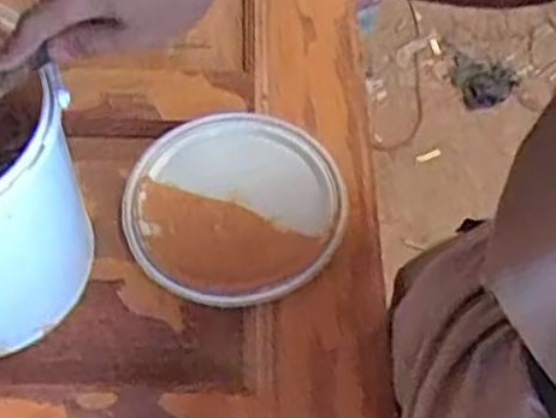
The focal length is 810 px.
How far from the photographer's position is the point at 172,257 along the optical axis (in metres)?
0.639

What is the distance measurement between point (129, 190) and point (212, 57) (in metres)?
0.160

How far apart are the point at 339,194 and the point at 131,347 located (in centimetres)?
20.1

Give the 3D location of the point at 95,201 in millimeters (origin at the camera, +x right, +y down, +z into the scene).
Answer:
(-156, -6, 683)

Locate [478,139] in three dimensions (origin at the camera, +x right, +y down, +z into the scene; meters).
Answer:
(0.469, -0.164, 1.930)

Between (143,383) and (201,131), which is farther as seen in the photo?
(201,131)

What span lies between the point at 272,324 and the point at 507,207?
260 millimetres

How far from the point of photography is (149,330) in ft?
1.991

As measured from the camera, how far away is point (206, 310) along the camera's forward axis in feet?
2.025

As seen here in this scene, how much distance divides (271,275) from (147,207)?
12.2 cm

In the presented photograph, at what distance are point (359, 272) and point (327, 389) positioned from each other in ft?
0.313

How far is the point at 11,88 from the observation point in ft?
1.626

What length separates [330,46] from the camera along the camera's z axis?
0.764 meters

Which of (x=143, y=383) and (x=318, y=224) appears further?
(x=318, y=224)

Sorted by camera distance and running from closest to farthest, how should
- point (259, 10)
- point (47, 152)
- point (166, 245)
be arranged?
point (47, 152) < point (166, 245) < point (259, 10)

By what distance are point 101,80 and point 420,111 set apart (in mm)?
1348

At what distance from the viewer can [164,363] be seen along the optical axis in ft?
1.955

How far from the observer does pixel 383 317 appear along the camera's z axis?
0.616m

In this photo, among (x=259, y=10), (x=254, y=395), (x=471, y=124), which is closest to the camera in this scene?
(x=254, y=395)

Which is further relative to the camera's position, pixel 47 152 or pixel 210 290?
pixel 210 290

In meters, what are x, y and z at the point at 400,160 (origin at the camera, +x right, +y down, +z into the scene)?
(0.276, -0.109, 1.855)

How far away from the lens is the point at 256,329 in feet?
1.980

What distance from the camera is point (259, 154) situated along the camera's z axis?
68.6 cm
